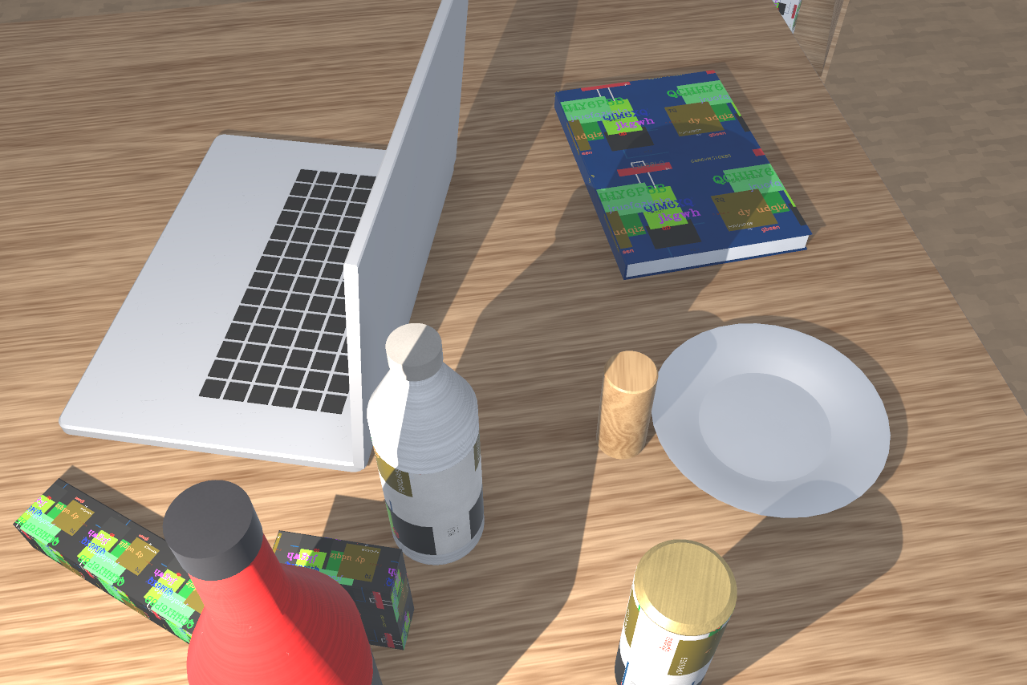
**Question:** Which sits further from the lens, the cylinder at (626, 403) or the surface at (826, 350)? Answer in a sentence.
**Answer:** Between the surface at (826, 350) and the cylinder at (626, 403), the one lying at greater depth is the surface at (826, 350).

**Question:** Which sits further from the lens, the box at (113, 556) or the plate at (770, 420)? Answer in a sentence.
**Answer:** Between the plate at (770, 420) and the box at (113, 556), the one lying at greater depth is the plate.

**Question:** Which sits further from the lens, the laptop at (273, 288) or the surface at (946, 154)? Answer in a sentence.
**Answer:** Between the surface at (946, 154) and the laptop at (273, 288), the one lying at greater depth is the surface at (946, 154).

